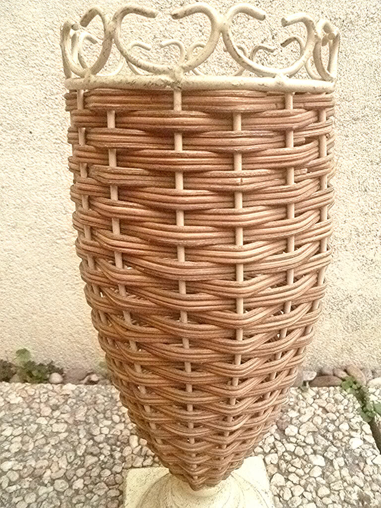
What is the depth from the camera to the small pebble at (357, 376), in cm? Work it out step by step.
Edge pixels: (345, 366), (366, 382)
Physical size across the line of sight ~ 5.9 cm
Apparent size = sqrt((366 - 345)**2 + (382 - 366)**2) = 26 px
Focal length ~ 410 px
Depth = focal length * physical size / apparent size = 410 * 5.9 / 26 = 93.0 cm
